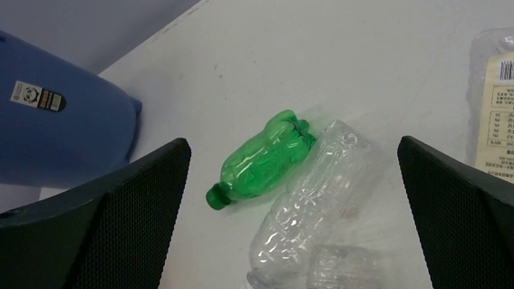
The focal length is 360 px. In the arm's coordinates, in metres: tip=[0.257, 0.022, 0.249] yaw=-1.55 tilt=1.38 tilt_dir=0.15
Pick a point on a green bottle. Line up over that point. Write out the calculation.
Green bottle: pixel (258, 166)
Where the gripper would land: (446, 211)
Offset right in the picture ≈ -0.184 m
Offset up in the picture ≈ 0.060 m
Picture right, in the arm's axes = (cos(yaw), sin(yaw)) = (cos(-1.55), sin(-1.55)) = (0.021, -1.000)
Picture up, in the arm's axes = (-sin(yaw), cos(yaw)) = (1.000, 0.021)
Move = offset right * picture right + offset up * picture up = -0.184 * (0.021, -1.000) + 0.060 * (1.000, 0.021) = (0.056, 0.185) m
Goal = tip + move = (0.257, 0.022) + (0.056, 0.185) = (0.313, 0.207) m
Length of the move = sqrt(0.056^2 + 0.185^2) = 0.193 m
Lined up before the move (within 0.02 m)? 0.193 >= 0.02, so no
